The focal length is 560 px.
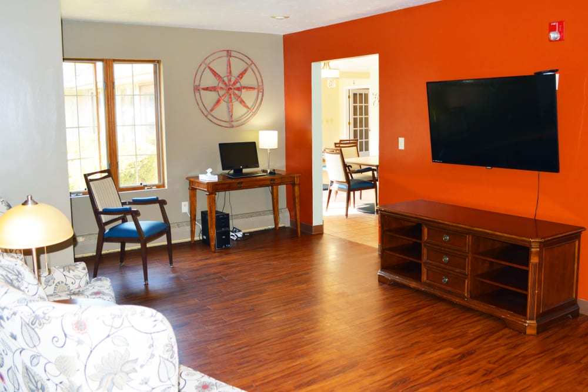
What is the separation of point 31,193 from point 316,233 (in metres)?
3.51

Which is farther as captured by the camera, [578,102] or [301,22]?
[301,22]

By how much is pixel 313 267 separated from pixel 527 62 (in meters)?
2.58

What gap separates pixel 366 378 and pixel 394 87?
124 inches

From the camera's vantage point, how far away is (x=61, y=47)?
4.01m

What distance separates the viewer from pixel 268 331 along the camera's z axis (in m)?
3.87

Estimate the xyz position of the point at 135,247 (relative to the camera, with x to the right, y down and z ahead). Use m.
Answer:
(-1.75, 0.57, 6.17)

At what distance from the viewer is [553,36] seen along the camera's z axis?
4023 millimetres

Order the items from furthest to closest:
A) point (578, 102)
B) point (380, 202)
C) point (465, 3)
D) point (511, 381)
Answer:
point (380, 202) → point (465, 3) → point (578, 102) → point (511, 381)

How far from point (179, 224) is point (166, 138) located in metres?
1.00

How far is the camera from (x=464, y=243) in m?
4.07

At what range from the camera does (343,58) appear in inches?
238

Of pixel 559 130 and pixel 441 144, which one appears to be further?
pixel 441 144

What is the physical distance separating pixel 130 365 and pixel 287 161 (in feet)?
18.7

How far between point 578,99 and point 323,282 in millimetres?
2472

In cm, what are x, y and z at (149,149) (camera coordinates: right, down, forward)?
(-162, -52, 625)

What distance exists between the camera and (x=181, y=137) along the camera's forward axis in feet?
20.8

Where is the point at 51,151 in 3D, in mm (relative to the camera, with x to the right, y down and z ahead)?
(-1787, -329, 4109)

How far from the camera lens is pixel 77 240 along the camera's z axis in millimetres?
5809

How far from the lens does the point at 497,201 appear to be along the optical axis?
4.55 metres

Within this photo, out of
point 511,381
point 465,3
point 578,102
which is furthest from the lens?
point 465,3

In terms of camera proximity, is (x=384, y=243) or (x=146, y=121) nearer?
(x=384, y=243)

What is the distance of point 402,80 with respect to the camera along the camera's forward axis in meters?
5.37
